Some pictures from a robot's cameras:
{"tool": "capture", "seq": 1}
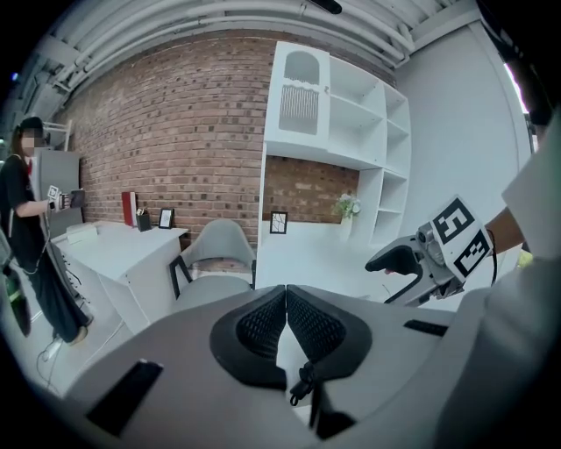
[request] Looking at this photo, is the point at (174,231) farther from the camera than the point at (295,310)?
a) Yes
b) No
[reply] a
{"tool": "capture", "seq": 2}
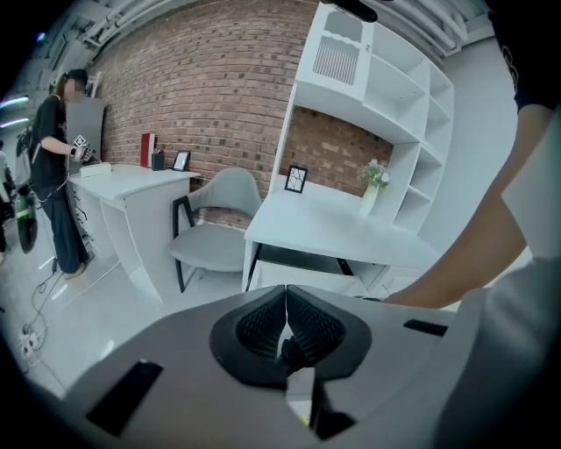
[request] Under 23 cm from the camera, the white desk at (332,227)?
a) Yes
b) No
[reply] b
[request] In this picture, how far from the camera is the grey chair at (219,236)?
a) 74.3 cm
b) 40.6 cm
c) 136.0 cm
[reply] a
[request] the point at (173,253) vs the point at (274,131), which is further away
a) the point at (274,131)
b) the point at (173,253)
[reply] a
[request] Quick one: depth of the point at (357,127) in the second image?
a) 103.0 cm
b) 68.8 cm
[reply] b
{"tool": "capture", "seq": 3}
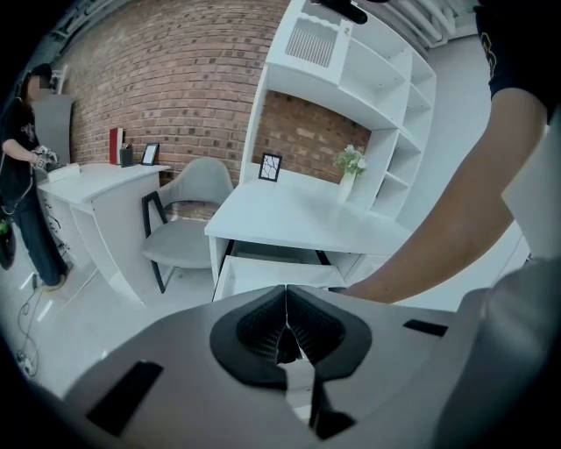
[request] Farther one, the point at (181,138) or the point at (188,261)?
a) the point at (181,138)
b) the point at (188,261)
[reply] a
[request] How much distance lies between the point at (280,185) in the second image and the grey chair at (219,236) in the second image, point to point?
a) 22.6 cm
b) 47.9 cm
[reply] b
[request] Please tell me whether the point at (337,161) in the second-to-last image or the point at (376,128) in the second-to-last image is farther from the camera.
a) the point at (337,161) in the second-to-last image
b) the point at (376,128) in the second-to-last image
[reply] a
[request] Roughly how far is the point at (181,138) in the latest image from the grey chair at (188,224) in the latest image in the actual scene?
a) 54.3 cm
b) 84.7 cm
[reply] a
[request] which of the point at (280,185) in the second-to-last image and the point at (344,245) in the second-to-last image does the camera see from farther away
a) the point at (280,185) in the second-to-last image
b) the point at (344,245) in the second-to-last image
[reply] a
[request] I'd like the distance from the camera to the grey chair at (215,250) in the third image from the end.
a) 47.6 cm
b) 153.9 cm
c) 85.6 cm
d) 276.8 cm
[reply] c
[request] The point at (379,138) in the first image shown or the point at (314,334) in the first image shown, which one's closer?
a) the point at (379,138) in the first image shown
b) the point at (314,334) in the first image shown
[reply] b
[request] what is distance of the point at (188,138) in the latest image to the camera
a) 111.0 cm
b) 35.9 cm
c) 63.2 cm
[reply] c
